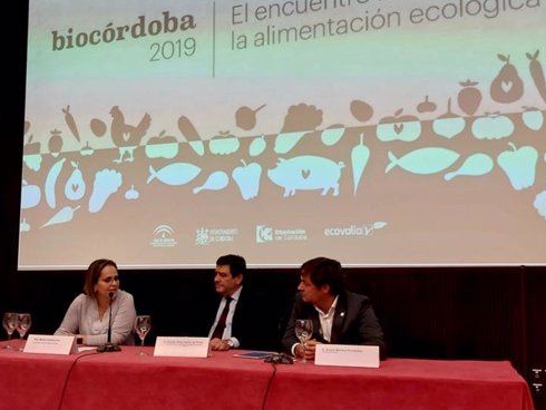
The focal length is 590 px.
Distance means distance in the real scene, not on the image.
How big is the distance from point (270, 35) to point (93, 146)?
1414mm

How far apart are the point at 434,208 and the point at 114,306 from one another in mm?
1783

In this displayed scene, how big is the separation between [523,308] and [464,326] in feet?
1.05

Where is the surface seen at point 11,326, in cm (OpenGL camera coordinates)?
(-105, -49, -231)

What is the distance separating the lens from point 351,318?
2368mm

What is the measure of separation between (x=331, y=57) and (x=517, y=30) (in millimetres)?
997

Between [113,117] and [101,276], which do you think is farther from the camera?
[113,117]

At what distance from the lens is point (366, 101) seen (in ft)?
11.4

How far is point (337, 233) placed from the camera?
11.2 feet

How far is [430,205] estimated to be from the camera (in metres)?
3.28

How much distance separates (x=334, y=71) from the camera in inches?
139

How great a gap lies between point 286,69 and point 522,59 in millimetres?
1292

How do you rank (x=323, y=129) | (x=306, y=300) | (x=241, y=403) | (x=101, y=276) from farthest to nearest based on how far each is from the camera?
(x=323, y=129)
(x=101, y=276)
(x=306, y=300)
(x=241, y=403)

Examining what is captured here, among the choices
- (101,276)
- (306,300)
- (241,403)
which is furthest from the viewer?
(101,276)

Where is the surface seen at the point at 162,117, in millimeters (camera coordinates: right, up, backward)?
(-730, 574, -3894)

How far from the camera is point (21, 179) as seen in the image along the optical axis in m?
4.30

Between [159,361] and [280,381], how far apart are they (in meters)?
0.45

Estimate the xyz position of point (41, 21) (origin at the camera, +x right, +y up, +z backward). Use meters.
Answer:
(-1.70, 1.35, -4.35)

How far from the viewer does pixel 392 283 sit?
3418mm

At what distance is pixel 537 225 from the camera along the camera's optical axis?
3.13 m

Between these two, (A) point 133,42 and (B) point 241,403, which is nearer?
(B) point 241,403

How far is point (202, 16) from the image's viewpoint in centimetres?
389

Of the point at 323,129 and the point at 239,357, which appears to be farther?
the point at 323,129
